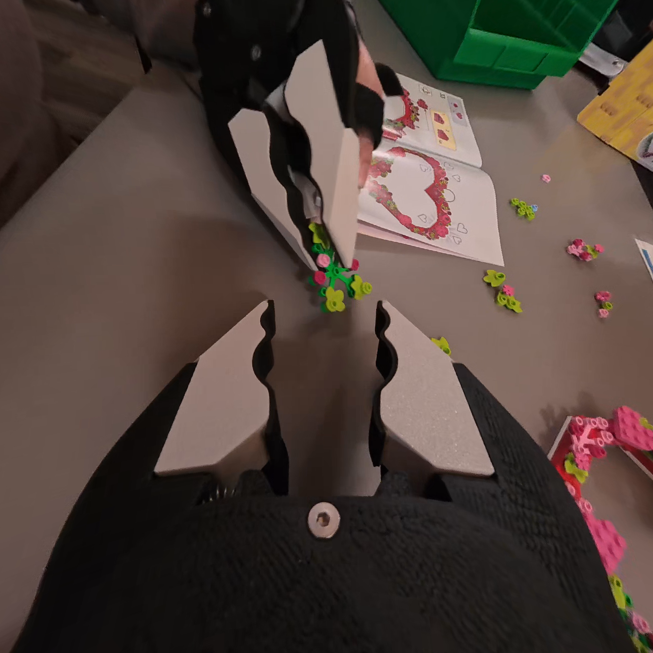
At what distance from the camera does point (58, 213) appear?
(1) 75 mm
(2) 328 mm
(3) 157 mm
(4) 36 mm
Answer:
3
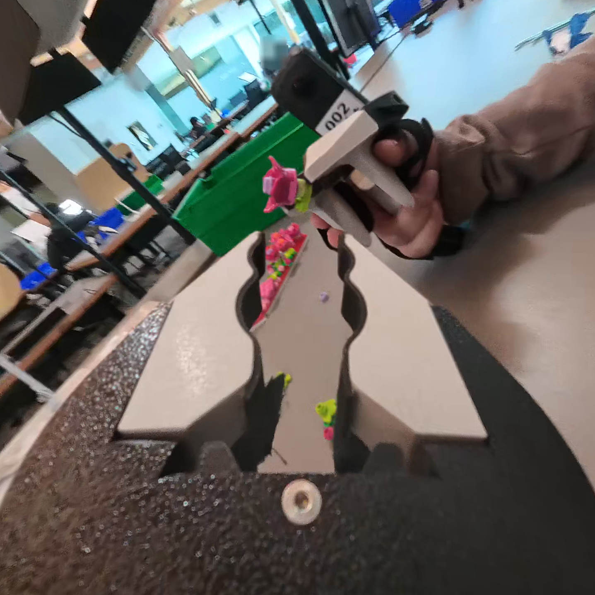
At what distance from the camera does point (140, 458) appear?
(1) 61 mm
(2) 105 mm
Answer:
1
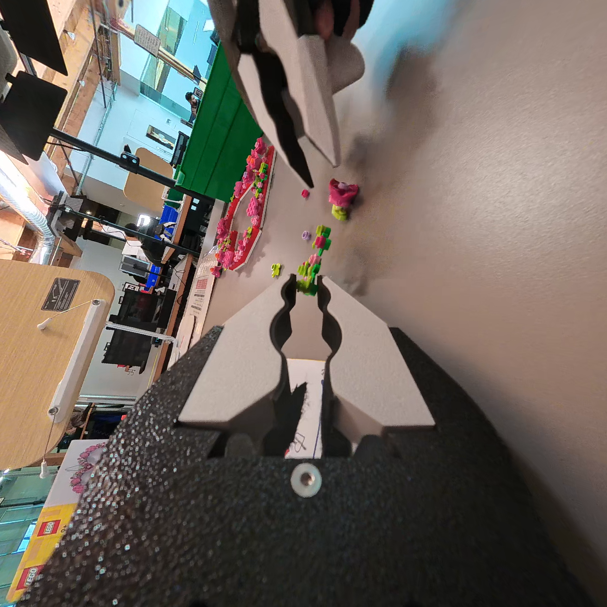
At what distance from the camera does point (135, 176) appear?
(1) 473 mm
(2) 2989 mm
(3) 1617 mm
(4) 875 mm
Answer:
3
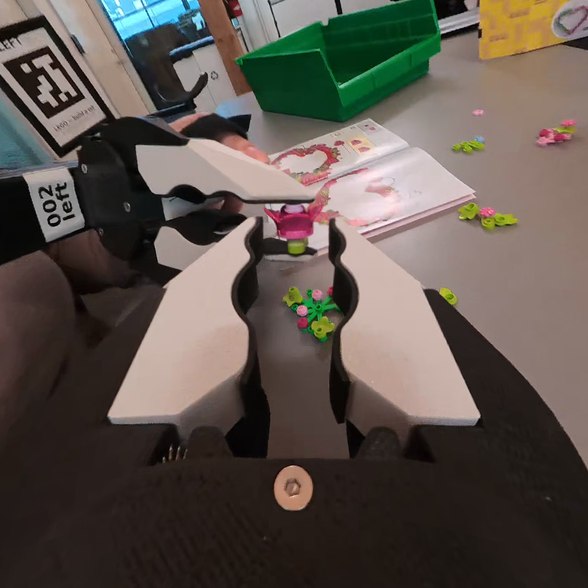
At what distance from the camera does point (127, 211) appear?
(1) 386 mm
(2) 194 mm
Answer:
2
